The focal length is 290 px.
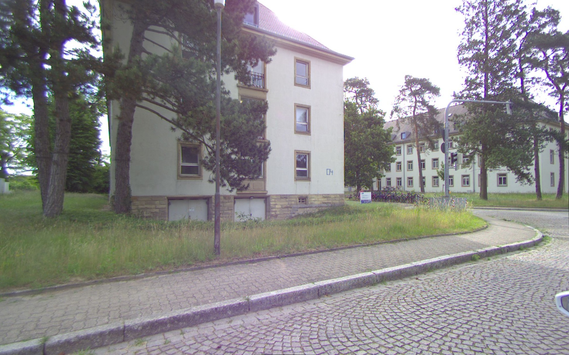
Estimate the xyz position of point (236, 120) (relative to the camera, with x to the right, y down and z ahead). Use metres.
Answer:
(-1.70, -1.91, 9.86)

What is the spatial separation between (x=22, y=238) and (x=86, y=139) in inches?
1891

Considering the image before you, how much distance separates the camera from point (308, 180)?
22.7 m

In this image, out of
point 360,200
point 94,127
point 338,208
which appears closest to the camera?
point 338,208

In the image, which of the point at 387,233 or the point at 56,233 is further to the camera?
the point at 387,233

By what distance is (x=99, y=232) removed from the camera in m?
7.85

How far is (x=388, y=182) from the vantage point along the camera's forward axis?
70022 mm

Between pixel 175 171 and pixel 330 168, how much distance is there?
39.5 ft

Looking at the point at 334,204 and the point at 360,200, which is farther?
the point at 360,200

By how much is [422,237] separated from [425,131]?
49811 mm

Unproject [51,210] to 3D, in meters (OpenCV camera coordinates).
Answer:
(-8.51, 1.09, 10.57)

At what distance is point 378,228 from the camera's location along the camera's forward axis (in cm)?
865

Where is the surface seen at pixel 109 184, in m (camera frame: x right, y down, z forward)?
(-9.62, 0.27, 15.87)

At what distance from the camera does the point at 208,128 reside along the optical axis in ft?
28.7

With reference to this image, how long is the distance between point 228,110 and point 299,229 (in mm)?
4687

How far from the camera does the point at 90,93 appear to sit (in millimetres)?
7586

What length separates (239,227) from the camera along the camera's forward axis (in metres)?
7.88

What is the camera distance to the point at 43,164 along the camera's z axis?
39.6 feet

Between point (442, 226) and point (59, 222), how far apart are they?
39.4 feet

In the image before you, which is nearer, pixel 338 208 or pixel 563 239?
pixel 563 239

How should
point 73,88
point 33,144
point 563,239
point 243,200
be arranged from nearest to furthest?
point 73,88
point 563,239
point 33,144
point 243,200

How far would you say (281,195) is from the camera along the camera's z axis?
70.3 feet

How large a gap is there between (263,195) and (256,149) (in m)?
7.23
